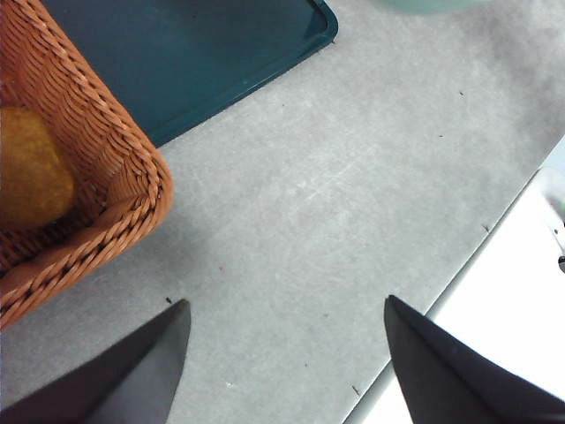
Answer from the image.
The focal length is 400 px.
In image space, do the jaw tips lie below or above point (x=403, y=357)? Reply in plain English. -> The jaw tips appear above point (x=403, y=357) in the picture.
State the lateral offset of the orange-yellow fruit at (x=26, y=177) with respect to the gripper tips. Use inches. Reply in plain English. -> Laterally, the orange-yellow fruit at (x=26, y=177) lies away from the gripper tips by 5.7 in left.
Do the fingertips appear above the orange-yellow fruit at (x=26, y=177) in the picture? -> No.
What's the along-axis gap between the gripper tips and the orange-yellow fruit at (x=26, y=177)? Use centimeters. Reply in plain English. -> In the pointing direction, the distance still to close between the jaws and the orange-yellow fruit at (x=26, y=177) is 10.8 cm.
